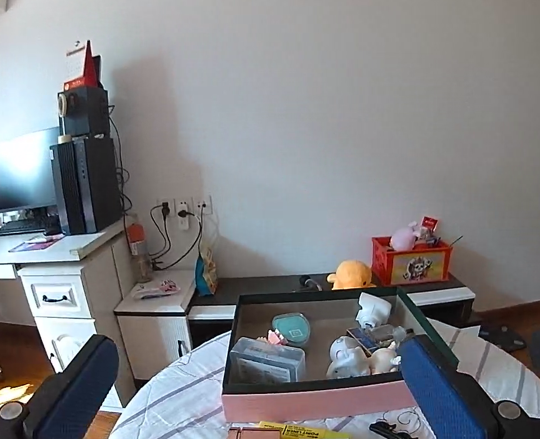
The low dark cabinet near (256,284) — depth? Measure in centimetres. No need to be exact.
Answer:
149 cm
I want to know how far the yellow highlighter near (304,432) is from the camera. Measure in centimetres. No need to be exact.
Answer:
31 cm
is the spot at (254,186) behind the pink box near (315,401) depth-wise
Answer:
Yes
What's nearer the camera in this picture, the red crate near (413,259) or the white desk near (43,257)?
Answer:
The white desk
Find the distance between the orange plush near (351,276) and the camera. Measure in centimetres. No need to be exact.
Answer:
128 cm
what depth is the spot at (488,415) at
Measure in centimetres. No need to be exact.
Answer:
6 cm
